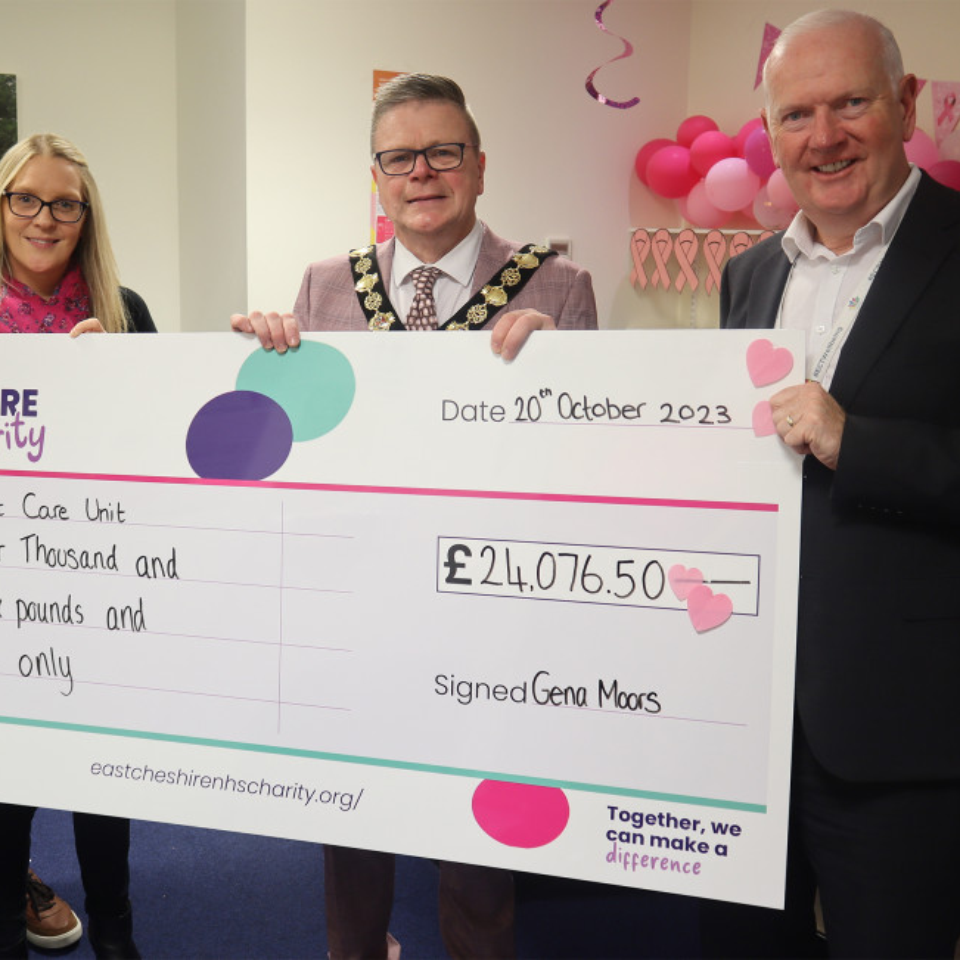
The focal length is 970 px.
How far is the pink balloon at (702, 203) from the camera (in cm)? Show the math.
Edges: (691, 189), (722, 226)
Actual size ≈ 23.1 cm
Apparent size = √((722 - 691)² + (226 - 189)²) = 48 px
Distance = focal length · actual size / apparent size = 970 · 23.1 / 48 = 466.8 cm
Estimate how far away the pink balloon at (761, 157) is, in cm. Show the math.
Edges: (753, 130), (767, 180)
Actual size ≈ 21.4 cm
Apparent size = √((767 - 753)² + (180 - 130)²) = 52 px
Distance = focal length · actual size / apparent size = 970 · 21.4 / 52 = 399.2 cm
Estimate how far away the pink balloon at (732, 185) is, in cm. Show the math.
Edges: (703, 185), (760, 185)
Actual size ≈ 24.9 cm
Apparent size = 760 - 703 = 57 px
Distance = focal length · actual size / apparent size = 970 · 24.9 / 57 = 423.7 cm
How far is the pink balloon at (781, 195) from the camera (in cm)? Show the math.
Edges: (770, 176), (791, 217)
Actual size ≈ 18.3 cm
Apparent size = √((791 - 770)² + (217 - 176)²) = 46 px
Distance = focal length · actual size / apparent size = 970 · 18.3 / 46 = 385.9 cm
